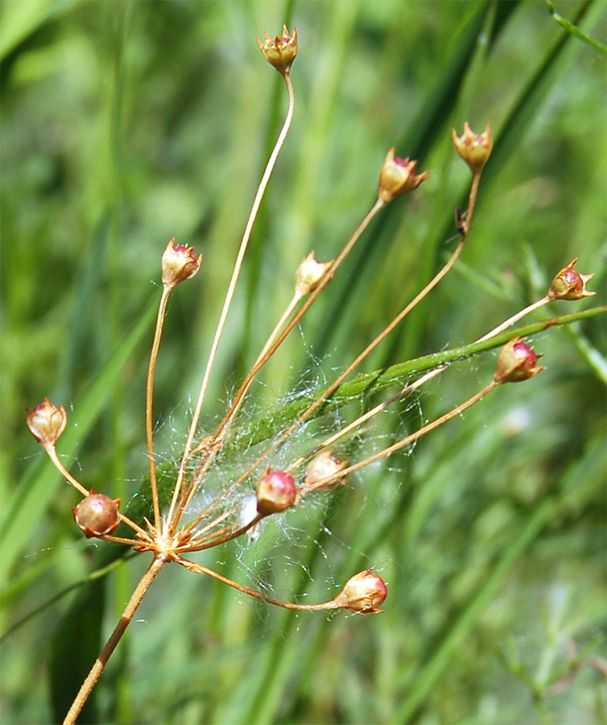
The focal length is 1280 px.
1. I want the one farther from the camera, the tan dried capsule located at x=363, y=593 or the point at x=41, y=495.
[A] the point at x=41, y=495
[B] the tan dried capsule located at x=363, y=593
A
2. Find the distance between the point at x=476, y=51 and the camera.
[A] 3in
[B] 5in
B
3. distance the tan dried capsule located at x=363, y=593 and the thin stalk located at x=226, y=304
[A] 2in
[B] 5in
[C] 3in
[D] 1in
D
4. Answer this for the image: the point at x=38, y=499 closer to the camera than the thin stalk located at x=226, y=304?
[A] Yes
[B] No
B
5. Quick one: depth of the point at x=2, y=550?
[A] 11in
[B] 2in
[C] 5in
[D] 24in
C
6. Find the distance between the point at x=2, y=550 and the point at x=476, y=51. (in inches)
3in.
